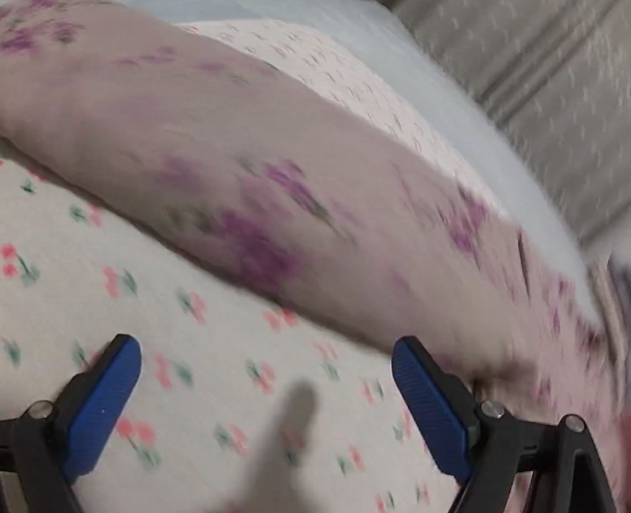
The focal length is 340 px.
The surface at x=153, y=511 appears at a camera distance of 7.6 centimeters.
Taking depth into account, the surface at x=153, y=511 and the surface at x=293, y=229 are 12.0 centimeters apart.
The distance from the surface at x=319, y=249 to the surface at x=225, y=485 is 10.0 centimeters.
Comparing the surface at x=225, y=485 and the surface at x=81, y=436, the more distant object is the surface at x=225, y=485.
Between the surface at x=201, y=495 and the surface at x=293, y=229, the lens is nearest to the surface at x=201, y=495.
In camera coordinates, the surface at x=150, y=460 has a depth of 8.5 centimeters.
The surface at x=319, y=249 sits 14.5 centimeters from the camera.
